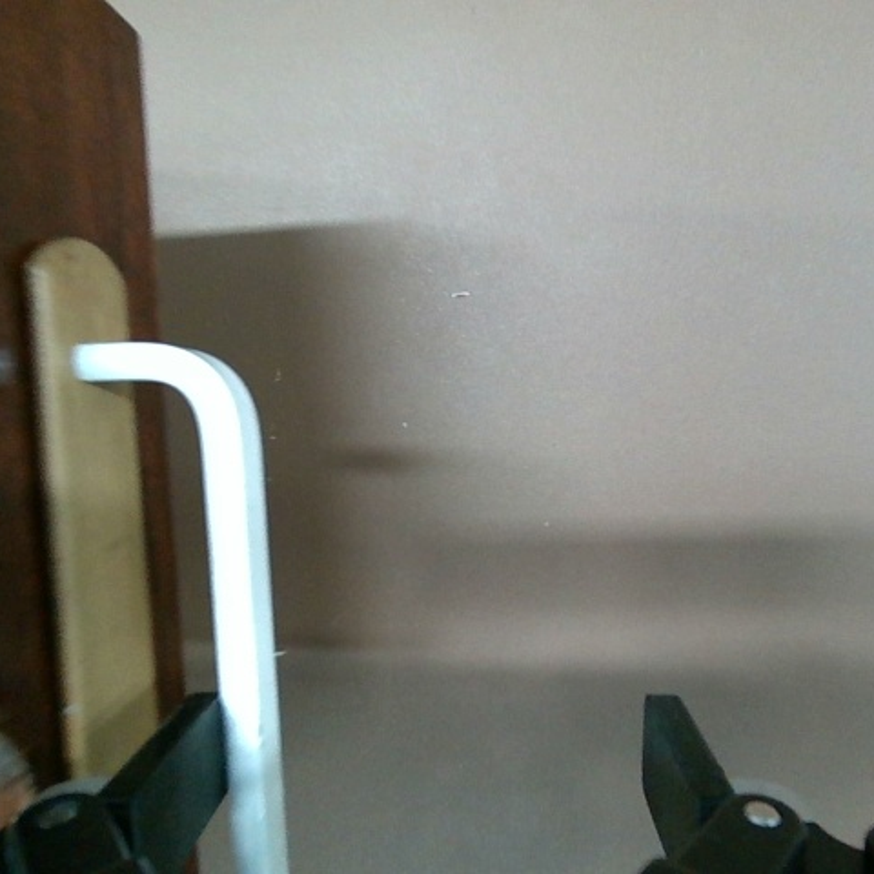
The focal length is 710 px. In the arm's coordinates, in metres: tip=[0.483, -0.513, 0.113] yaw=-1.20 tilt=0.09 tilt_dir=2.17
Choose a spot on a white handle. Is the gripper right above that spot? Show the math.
White handle: at (241, 547)
Going straight down, the gripper lands at: (482, 566)
Error right in the picture ≈ -0.036 m
Error up in the picture ≈ 0.044 m
Picture right, in the arm's axes = (cos(yaw), sin(yaw)) = (cos(-1.20), sin(-1.20)) = (0.362, -0.932)
Picture up, in the arm's axes = (-sin(yaw), cos(yaw)) = (0.932, 0.362)
Move = error right × picture right + error up × picture up = -0.036 × (0.362, -0.932) + 0.044 × (0.932, 0.362) = (0.028, 0.049) m
New position = tip + move = (0.483, -0.513) + (0.028, 0.049) = (0.511, -0.464) m
Length of the move = √(0.028² + 0.049²) = 0.056 m
Lined up (within 0.02 m)? 0.056 ≥ 0.02, so no
